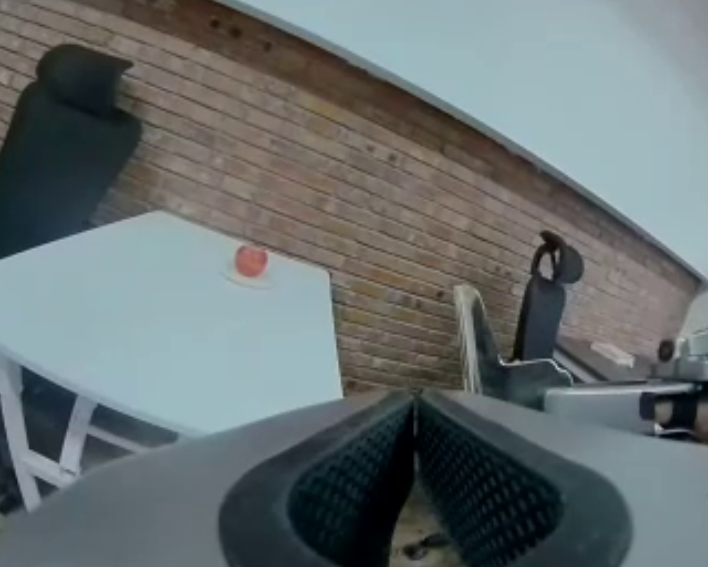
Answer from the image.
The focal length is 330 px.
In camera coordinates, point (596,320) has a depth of 1549 mm.
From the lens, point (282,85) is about 973 mm away.
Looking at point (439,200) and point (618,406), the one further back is point (439,200).
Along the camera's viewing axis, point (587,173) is 1108 mm out.
